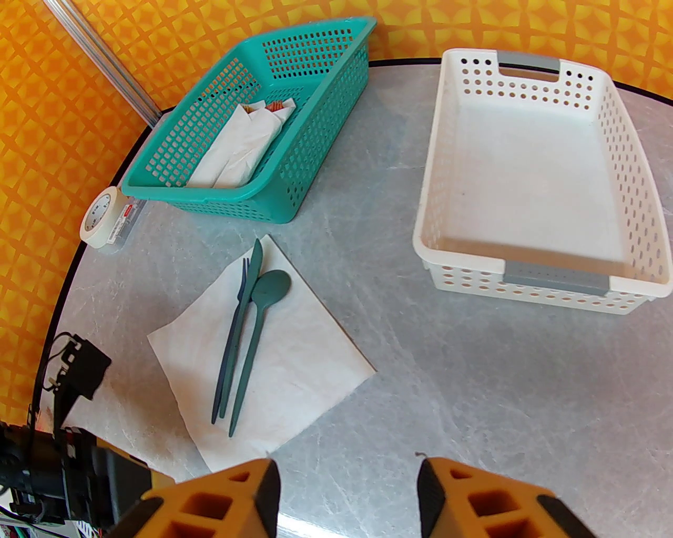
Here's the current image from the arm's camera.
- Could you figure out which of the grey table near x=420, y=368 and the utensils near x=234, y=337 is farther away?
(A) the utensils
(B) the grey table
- (A)
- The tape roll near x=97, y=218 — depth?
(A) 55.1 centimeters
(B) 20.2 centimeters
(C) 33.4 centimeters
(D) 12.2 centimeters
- (A)
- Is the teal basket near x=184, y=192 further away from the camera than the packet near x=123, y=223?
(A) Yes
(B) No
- (B)
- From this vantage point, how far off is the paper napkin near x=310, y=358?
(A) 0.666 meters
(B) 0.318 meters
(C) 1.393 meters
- (B)
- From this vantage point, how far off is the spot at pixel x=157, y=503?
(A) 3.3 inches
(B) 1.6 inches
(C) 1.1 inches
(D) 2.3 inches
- (D)
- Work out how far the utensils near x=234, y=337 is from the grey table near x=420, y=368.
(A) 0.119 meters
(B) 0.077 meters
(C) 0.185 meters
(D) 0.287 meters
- (C)
